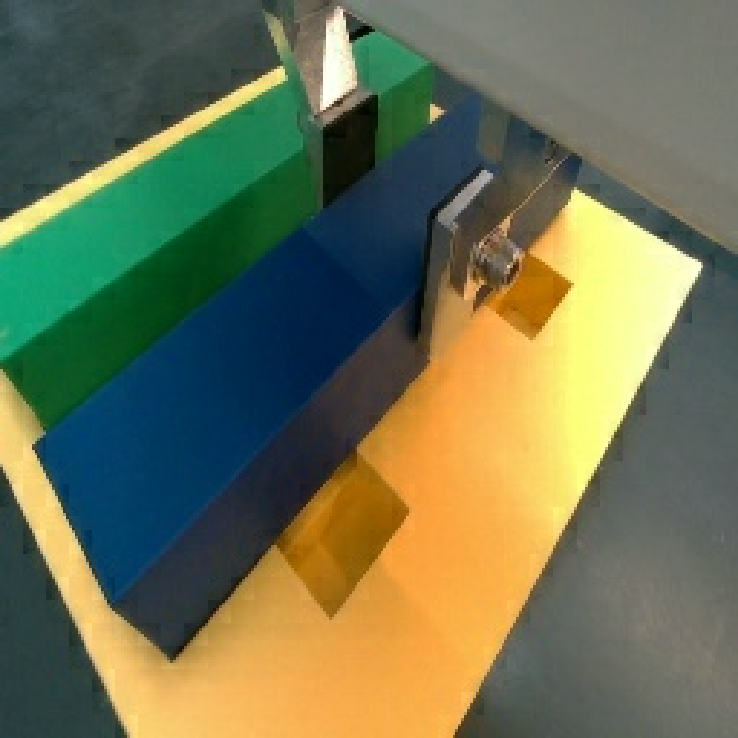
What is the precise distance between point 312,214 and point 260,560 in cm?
11.4

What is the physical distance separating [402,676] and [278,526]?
0.04 metres

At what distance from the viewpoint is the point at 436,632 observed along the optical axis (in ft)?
0.38

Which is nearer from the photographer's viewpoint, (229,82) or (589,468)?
(589,468)

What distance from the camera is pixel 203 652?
0.11 meters

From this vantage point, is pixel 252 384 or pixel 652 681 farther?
pixel 652 681

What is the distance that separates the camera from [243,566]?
118 mm

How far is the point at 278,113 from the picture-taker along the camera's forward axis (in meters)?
0.19

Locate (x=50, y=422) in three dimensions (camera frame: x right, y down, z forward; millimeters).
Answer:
(-99, 12, 143)

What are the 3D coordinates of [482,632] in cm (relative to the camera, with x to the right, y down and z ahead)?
(3.2, 5.1, 11.7)

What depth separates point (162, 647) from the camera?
105 millimetres

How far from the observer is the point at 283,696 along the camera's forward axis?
109 millimetres

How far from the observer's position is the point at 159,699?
0.11 metres

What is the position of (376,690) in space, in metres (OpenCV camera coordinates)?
(0.004, 0.058, 0.110)

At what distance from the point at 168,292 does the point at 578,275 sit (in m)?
0.16

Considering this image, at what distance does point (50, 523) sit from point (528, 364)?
0.515 feet

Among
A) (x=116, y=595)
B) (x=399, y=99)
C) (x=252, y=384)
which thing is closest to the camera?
(x=116, y=595)

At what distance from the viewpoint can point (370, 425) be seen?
5.60 inches

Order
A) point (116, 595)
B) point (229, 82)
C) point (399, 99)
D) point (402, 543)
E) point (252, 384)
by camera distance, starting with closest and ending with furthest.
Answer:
point (116, 595)
point (252, 384)
point (402, 543)
point (399, 99)
point (229, 82)

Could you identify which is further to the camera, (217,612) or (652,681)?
(652,681)

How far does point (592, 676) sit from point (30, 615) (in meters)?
0.21

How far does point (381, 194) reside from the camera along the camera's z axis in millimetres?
141

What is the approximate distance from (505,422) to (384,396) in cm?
4.2
